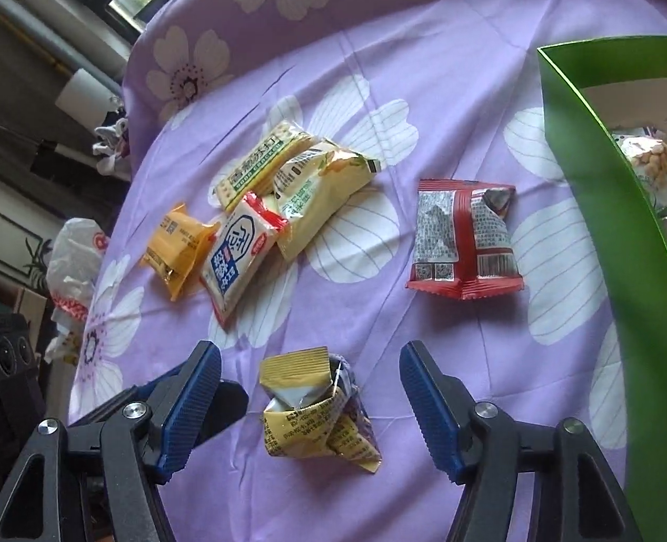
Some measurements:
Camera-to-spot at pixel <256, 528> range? 15.6 cm.
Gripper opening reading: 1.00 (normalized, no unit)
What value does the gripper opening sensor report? 1.00
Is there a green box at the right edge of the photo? Yes, there is.
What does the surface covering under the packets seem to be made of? It seems to be made of fabric.
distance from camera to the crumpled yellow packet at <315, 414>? 13.4 cm.
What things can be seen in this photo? Several snack packets, a purple floral cloth, a green box, a white plastic bag and the gripper's two black and blue fingers are in view.
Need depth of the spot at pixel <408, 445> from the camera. 14.7 cm.
